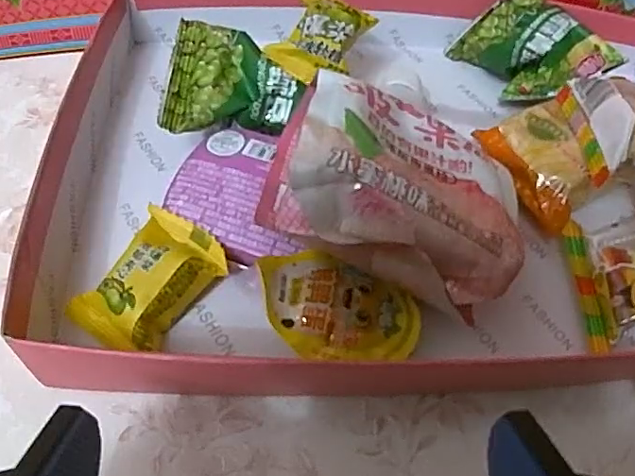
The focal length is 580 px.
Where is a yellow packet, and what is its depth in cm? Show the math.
Position in the image: (170, 259)
Edges: (119, 259), (183, 312)
Apparent size = √((183 - 119)² + (312 - 259)²) = 83 px
Physical size ≈ 2.4 cm
Depth = focal length · physical size / apparent size = 580 · 2.4 / 83 = 16.8 cm
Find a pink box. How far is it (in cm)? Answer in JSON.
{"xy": [70, 191], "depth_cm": 18.3}
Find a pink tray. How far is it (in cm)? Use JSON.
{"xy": [60, 365], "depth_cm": 14.2}
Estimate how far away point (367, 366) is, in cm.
13.6
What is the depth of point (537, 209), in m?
0.185
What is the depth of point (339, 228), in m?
0.142
